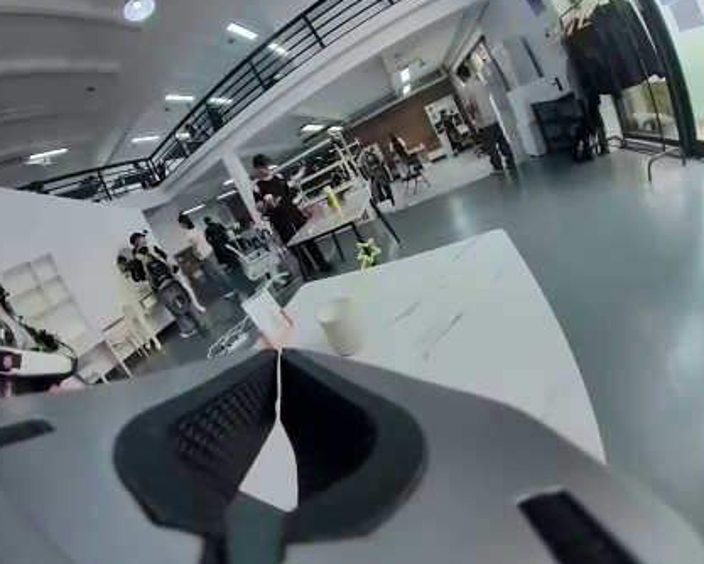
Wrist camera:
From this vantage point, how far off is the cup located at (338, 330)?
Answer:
About 1.8 feet
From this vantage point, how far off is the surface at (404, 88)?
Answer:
About 17.1 feet
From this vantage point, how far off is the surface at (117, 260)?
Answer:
About 9.1 feet
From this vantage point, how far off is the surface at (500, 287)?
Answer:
About 1.7 feet
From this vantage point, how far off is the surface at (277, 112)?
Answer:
About 11.8 feet
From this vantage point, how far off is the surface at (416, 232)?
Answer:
About 10.8 feet
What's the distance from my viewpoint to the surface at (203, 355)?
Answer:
About 8.2 feet
